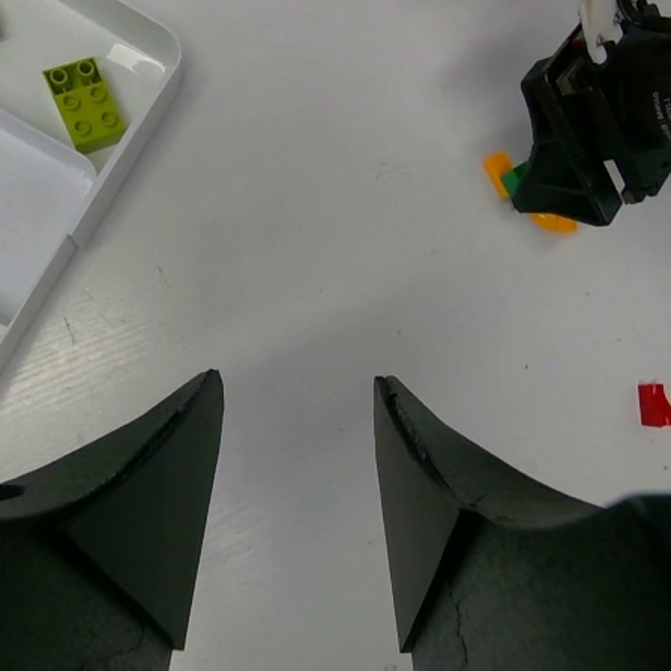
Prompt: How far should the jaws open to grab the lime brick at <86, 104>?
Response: 31 millimetres

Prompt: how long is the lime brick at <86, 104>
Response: 53 millimetres

